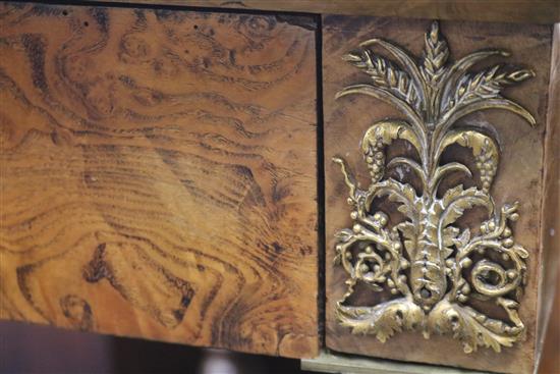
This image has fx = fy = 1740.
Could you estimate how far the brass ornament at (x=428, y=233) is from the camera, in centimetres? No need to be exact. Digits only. 57
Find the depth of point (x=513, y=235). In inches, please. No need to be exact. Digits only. 22
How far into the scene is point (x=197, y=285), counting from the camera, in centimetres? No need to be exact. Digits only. 61
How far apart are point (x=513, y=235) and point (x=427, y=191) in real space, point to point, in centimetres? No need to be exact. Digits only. 3
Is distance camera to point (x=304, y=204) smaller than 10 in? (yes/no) No.
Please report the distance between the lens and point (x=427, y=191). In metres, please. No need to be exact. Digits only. 0.57
